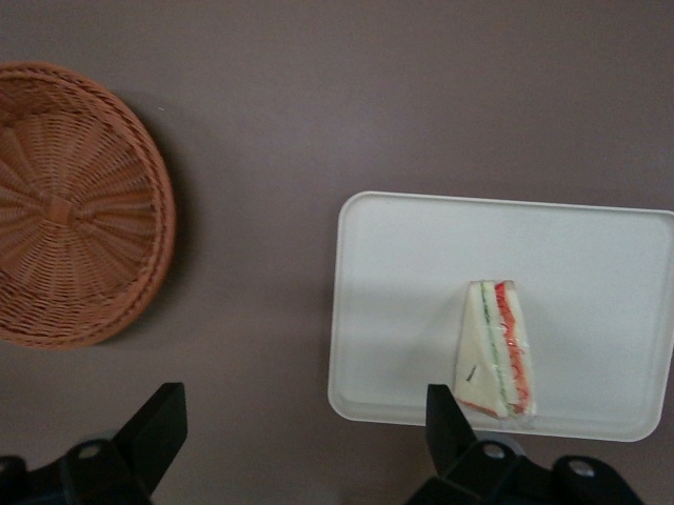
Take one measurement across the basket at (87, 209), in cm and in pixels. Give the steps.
True span ~ 26.8 cm
Edges: (87, 79), (87, 344)
Apparent span = 344 - 79 = 265 px
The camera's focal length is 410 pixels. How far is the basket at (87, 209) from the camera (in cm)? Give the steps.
Distance from the camera = focal length * true span / apparent span = 410 * 26.8 / 265 = 41.5 cm
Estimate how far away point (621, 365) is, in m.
0.459
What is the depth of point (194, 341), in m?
0.484
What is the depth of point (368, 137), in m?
0.443
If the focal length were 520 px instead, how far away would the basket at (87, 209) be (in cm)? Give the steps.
Distance from the camera = focal length * true span / apparent span = 520 * 26.8 / 265 = 52.6 cm
